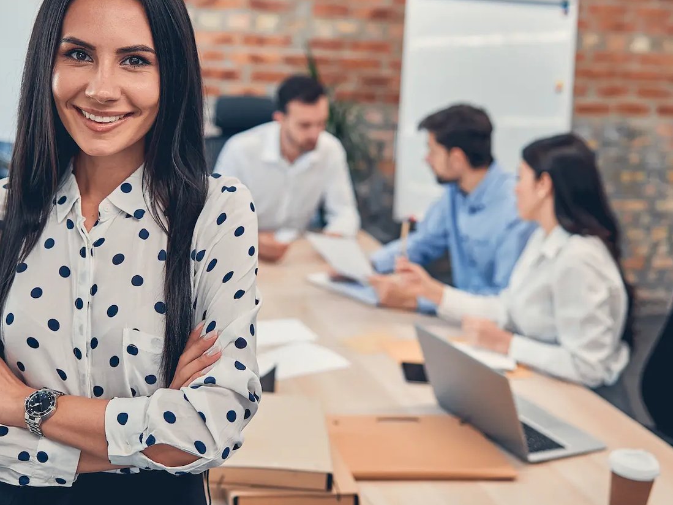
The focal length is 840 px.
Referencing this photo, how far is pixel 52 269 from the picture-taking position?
1.05 metres

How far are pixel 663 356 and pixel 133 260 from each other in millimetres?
1725

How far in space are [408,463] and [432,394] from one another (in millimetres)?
393

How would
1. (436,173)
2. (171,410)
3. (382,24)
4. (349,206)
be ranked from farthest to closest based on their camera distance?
1. (382,24)
2. (349,206)
3. (436,173)
4. (171,410)

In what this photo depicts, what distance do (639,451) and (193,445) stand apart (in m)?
0.84

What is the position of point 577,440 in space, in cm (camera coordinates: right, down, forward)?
(47, 37, 174)

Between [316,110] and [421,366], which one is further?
[316,110]

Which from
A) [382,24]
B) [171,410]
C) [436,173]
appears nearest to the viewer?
[171,410]

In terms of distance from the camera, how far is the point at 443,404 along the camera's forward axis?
6.05ft

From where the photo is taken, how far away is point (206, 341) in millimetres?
1036

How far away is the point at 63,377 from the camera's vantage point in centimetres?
105

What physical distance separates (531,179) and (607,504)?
1015mm

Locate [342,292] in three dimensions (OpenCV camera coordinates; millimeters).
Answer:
(15, 129, 2781)

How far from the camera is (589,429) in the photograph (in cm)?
182

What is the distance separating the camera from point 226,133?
13.1 feet

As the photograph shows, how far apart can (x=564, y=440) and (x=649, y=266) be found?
3.83 m

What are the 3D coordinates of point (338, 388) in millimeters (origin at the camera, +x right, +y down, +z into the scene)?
(2, 312, 1950)

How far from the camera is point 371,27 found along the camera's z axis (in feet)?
14.6

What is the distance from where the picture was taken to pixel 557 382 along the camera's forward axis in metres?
2.08

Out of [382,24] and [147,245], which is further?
[382,24]

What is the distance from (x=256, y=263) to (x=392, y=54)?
11.9 ft

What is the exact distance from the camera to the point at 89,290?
1.03m
